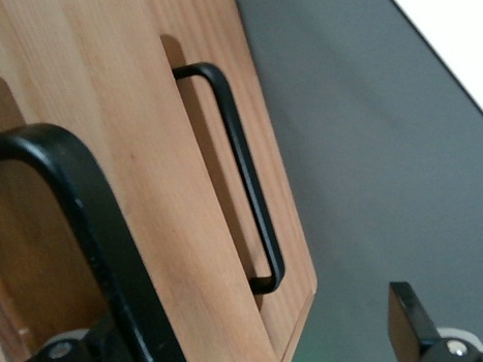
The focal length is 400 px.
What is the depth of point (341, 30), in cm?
33.7
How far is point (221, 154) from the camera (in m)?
0.284
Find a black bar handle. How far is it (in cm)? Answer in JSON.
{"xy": [47, 147], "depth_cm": 10.6}
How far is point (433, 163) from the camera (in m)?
0.353
